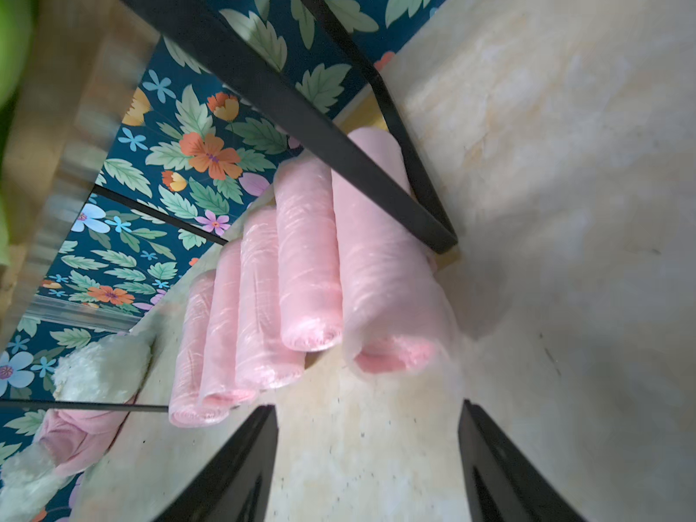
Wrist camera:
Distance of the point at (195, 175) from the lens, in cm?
45.0

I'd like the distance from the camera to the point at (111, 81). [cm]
9.2

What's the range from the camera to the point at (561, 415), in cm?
11.6

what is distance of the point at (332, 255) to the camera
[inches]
7.2

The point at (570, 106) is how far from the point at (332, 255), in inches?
6.0

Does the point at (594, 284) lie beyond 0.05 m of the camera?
yes

